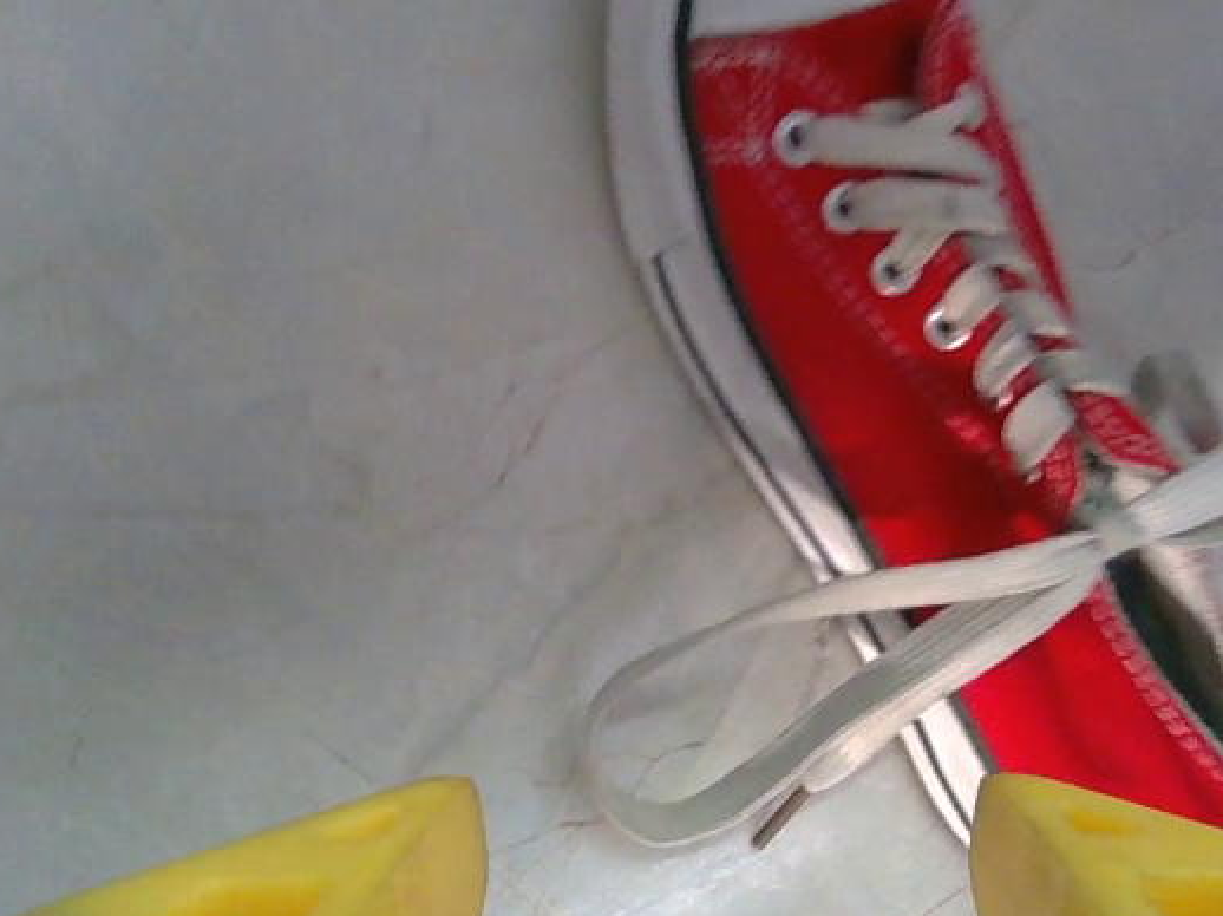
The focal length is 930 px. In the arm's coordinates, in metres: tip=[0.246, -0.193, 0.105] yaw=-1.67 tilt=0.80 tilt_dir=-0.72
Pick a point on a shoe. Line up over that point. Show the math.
Shoe: pixel (836, 234)
Where the gripper would land: (472, 739)
Gap right in the image ≈ 0.059 m
Gap up in the image ≈ 0.096 m
Image right, in the arm's axes = (cos(yaw), sin(yaw)) = (cos(-1.67), sin(-1.67)) = (-0.099, -0.995)
Image up, in the arm's axes = (-sin(yaw), cos(yaw)) = (0.995, -0.099)
Move = gap right · image right + gap up · image up = 0.059 · (-0.099, -0.995) + 0.096 · (0.995, -0.099) = (0.090, -0.068) m
Goal = tip + move = (0.246, -0.193) + (0.090, -0.068) = (0.336, -0.261) m
Distance to move = √(0.090² + (-0.068)²) = 0.113 m
Lined up before moving (within 0.02 m)? 0.113 ≥ 0.02, so no
